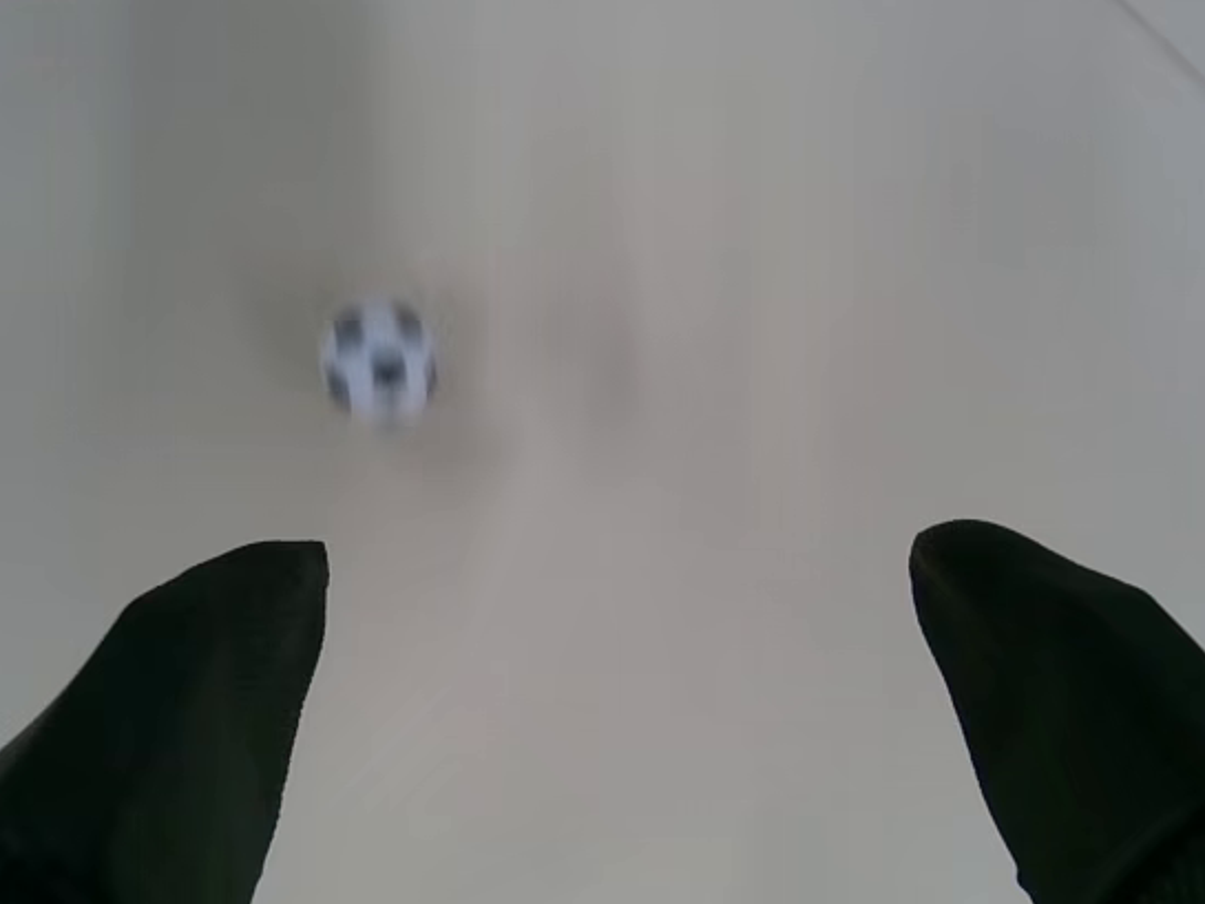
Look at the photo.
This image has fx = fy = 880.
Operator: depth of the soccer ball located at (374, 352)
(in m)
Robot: 0.173
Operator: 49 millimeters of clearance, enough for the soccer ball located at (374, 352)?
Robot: yes
